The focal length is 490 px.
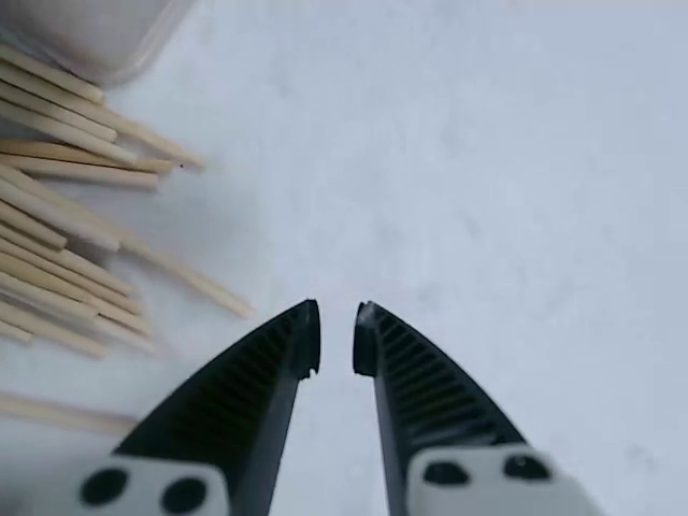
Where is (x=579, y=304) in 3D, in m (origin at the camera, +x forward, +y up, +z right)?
(0.205, -0.022, 0.101)

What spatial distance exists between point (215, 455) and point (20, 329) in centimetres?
13.2

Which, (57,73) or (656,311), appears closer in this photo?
(57,73)

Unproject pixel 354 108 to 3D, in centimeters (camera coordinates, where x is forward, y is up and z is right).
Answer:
(18.7, 5.5, 0.6)

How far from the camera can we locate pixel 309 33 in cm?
18.3

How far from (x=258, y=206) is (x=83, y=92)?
0.234ft

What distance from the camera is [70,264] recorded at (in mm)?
173

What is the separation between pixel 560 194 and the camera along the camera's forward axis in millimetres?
201

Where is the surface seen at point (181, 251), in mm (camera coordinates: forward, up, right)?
(183, 0, -59)

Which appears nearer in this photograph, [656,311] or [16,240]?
[16,240]

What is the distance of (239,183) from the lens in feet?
0.602

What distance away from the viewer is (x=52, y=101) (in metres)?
0.169

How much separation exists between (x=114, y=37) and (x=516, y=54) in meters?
0.146

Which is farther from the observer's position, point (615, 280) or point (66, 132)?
point (615, 280)

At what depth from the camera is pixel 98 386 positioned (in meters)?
0.182

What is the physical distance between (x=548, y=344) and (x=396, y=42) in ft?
0.448

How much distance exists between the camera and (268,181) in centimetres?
18.5

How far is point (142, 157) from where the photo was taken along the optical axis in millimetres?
176

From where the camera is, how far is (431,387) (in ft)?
0.328

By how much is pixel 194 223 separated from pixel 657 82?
19.7 centimetres

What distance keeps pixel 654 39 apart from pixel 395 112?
11.5 cm
